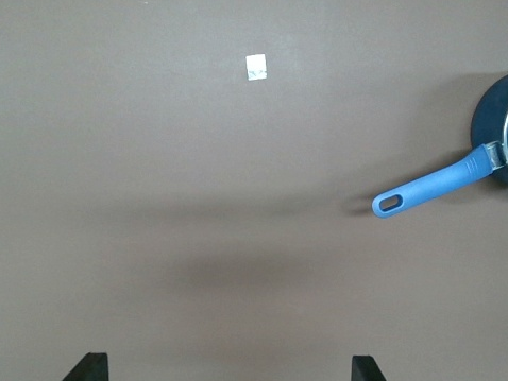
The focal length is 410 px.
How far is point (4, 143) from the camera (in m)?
0.543
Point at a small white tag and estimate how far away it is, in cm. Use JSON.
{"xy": [256, 67], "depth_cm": 53.6}
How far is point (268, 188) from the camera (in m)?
0.568
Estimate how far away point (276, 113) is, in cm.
54.9
